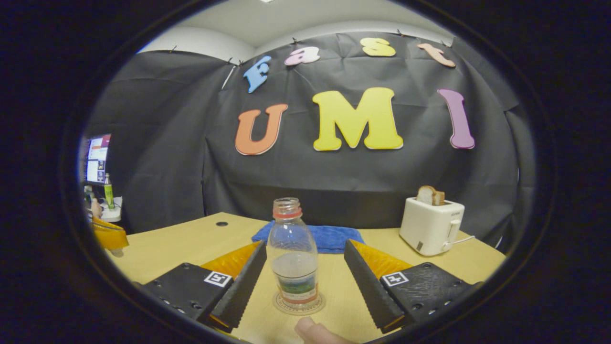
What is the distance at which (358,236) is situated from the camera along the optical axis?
455 mm

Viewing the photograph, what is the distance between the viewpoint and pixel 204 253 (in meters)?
0.31

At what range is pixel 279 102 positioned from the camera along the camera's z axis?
73.3 centimetres

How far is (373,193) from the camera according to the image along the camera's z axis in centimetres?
52.3

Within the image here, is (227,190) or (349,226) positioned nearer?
(349,226)

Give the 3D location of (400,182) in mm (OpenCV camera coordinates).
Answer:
(337, 28, 483)

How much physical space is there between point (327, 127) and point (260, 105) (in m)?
0.46

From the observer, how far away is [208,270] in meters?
0.07

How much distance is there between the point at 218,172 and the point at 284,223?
2.838 feet

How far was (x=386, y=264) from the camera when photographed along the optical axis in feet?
0.28

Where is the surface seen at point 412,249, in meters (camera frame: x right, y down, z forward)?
(0.314, 0.250, 0.326)

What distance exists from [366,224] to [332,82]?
741mm

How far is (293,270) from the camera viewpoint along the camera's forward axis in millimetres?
139

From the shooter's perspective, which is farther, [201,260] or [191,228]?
[191,228]

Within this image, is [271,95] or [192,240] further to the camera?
[271,95]

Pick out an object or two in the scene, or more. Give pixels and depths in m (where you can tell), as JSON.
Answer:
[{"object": "white toaster", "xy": [431, 224], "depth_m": 0.276}, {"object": "monitor", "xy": [98, 158]}, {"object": "round coaster", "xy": [284, 308]}, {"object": "clear water bottle", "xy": [292, 253]}]

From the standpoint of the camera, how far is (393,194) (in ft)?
1.62

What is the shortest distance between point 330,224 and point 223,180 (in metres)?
0.66
